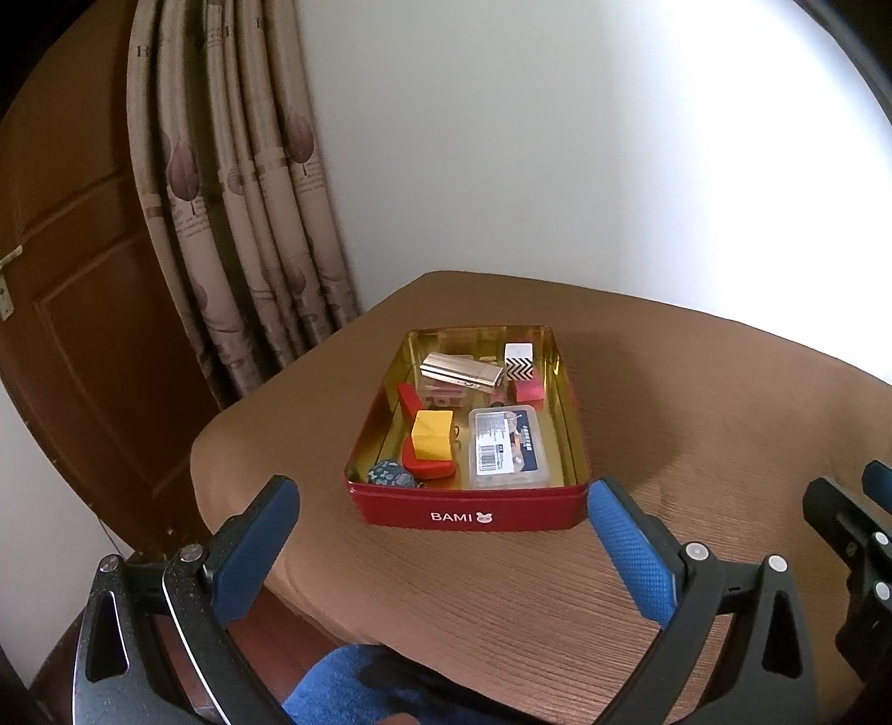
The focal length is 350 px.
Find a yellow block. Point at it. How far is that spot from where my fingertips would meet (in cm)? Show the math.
Where the fingertips would meet: at (443, 466), depth ≈ 13.1 cm
Yellow block: at (432, 435), depth ≈ 29.0 cm
Ahead = object depth - fingertip depth = 29.0 - 13.1 = 15.9 cm
Right of the fingertips ≈ -1.0 cm
Down from the fingertips ≈ 1.6 cm
Total distance = √(ahead² + right² + down²) = √(15.9² + (-1.0)² + 1.6²) = 16.0 cm
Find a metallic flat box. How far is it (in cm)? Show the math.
Pixel: (460, 372)
Edges: (422, 361), (500, 381)
Size in the image = √((500 - 422)² + (381 - 361)²) = 81 px
True size ≈ 9.0 cm
Distance from the camera = focal length × true size / size in the image = 350 × 9.0 / 81 = 38.9 cm
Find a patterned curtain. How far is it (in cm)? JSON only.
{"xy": [240, 212], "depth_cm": 63.5}
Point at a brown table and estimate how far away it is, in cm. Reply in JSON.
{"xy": [697, 402], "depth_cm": 34.6}
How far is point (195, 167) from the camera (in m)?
0.517
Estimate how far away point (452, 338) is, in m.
0.448
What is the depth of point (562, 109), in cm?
45.4
